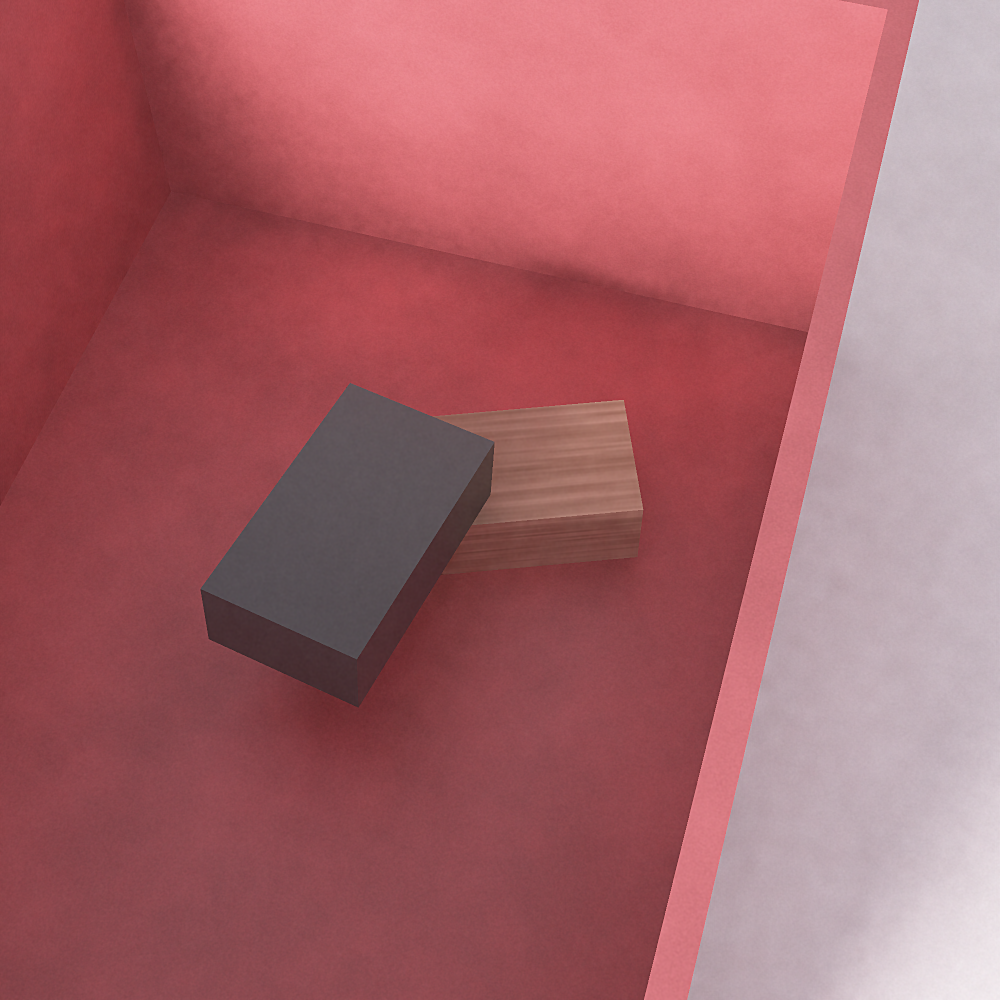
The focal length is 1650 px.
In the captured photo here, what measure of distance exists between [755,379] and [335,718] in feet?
0.72

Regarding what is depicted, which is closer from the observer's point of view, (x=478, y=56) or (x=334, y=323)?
(x=478, y=56)

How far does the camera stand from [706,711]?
58.5 cm

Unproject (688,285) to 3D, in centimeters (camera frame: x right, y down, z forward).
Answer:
(7.7, -8.7, 67.5)

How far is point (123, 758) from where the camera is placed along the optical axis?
0.58 metres

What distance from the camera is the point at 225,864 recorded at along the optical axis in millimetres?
555

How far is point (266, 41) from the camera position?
630mm

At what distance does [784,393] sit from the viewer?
2.167 feet

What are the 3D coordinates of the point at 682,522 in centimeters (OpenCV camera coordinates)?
(6.9, 0.9, 62.8)

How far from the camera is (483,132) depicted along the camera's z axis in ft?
2.09

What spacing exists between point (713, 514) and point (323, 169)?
0.706 ft

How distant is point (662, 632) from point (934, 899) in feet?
0.43

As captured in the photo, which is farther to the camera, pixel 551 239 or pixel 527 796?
pixel 551 239

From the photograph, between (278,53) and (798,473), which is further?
(278,53)

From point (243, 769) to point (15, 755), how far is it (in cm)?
8.0

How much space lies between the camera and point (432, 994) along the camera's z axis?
53.1cm

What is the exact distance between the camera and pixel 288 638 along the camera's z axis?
527 mm

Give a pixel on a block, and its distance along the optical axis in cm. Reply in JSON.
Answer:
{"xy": [349, 543], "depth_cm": 54.3}
